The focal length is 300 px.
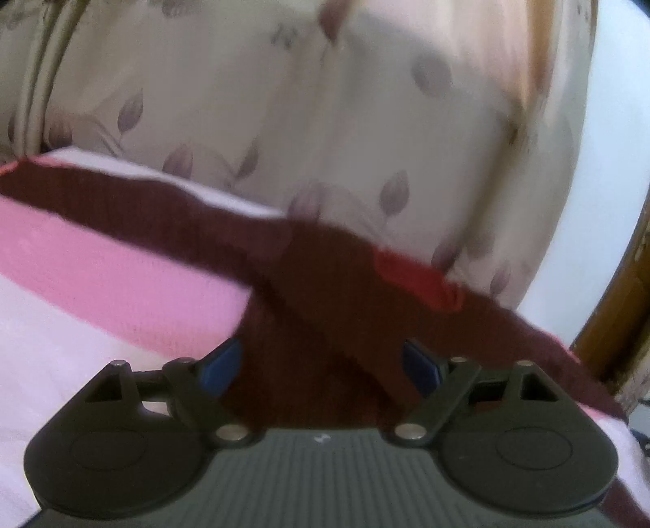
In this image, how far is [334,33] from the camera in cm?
37.9

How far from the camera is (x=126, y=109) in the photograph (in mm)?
397

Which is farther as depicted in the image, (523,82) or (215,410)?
(523,82)

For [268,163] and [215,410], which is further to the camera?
[268,163]

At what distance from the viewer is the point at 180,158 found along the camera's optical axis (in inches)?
18.68

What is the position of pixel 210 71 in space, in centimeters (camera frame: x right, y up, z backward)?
(-19.0, 32.6, -39.9)

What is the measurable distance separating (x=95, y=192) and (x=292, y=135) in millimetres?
319

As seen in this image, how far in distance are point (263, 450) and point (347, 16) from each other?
21.36 inches

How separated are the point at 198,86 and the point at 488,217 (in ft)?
1.900

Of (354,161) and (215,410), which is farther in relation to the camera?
(354,161)

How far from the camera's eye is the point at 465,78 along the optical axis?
403 millimetres

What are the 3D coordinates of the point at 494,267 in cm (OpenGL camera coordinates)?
(35.3, 0.1, -56.1)

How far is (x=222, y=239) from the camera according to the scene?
0.288m

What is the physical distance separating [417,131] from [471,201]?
0.168 meters

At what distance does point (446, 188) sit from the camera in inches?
19.96

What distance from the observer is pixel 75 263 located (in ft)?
0.621

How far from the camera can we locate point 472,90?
413mm
